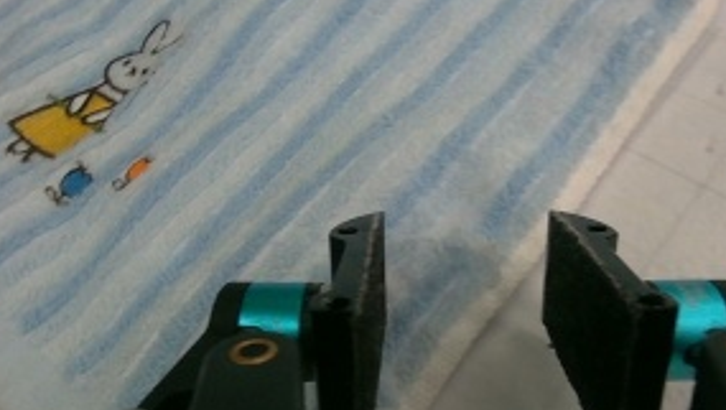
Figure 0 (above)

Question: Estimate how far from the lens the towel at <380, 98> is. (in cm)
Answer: Somewhere near 15.0 cm.

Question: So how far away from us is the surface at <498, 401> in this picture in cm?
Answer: The camera is 10.2 cm from the surface at <498, 401>.

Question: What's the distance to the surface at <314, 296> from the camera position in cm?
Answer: It's 7.9 cm away.

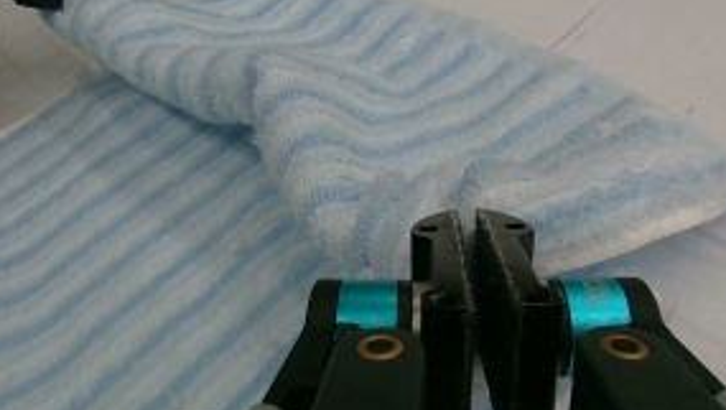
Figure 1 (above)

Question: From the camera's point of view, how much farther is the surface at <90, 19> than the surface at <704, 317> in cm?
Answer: It's 11.1 cm farther away.

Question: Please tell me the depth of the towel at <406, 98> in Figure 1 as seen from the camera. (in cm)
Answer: About 20.6 cm.

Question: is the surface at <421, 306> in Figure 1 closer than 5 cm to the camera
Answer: No.

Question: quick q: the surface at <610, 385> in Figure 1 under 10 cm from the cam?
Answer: Yes.

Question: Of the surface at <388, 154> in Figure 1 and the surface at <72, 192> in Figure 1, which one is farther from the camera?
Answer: The surface at <72, 192> in Figure 1 sits farther back.

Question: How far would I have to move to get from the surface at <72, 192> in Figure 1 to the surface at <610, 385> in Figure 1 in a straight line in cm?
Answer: Roughly 22.1 cm.

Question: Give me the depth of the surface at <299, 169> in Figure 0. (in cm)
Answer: It's about 13.9 cm away.

